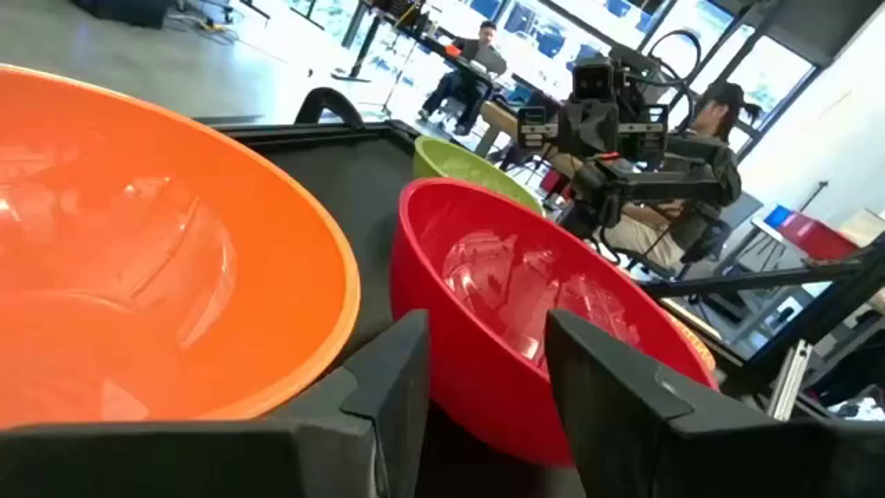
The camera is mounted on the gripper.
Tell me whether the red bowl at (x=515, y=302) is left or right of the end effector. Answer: Right.
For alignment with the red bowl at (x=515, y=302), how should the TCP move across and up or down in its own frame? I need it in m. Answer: Right 0.052m / down 0.127m.
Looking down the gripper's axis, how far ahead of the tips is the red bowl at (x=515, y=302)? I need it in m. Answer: 0.277m.
